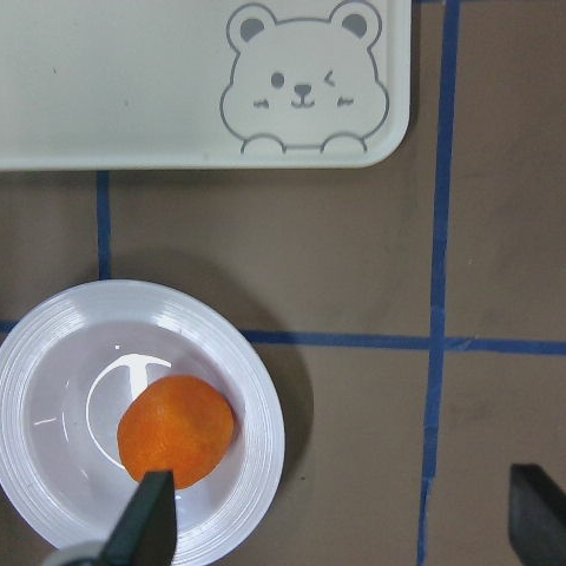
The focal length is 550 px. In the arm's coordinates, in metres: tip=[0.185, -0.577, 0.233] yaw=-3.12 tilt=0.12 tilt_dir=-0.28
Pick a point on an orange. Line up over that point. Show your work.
Orange: at (176, 427)
Spot straight below the gripper: (354, 336)
Offset right in the image: about -0.116 m
Offset up in the image: about -0.051 m
Image right, in the arm's axes = (cos(yaw), sin(yaw)) = (cos(-3.12), sin(-3.12)) = (-1.000, -0.022)
Image up, in the arm's axes = (-sin(yaw), cos(yaw)) = (0.022, -1.000)
Move = offset right * image right + offset up * image up = -0.116 * (-1.000, -0.022) + (-0.051) * (0.022, -1.000) = (0.115, 0.054) m
New position = tip + move = (0.185, -0.577) + (0.115, 0.054) = (0.300, -0.523) m
Length of the move = sqrt(0.115^2 + 0.054^2) = 0.127 m
Lined up before moving (within 0.02 m)? 0.127 >= 0.02, so no
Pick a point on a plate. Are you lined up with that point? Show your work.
Plate: at (72, 366)
Spot straight below the gripper: (354, 336)
Offset right in the image: about -0.208 m
Offset up in the image: about -0.020 m
Image right, in the arm's axes = (cos(yaw), sin(yaw)) = (cos(-3.12), sin(-3.12)) = (-1.000, -0.022)
Image up, in the arm's axes = (-sin(yaw), cos(yaw)) = (0.022, -1.000)
Move = offset right * image right + offset up * image up = -0.208 * (-1.000, -0.022) + (-0.020) * (0.022, -1.000) = (0.208, 0.025) m
New position = tip + move = (0.185, -0.577) + (0.208, 0.025) = (0.393, -0.552) m
Length of the move = sqrt(0.208^2 + 0.025^2) = 0.209 m
Lined up (within 0.02 m)? 0.209 >= 0.02, so no
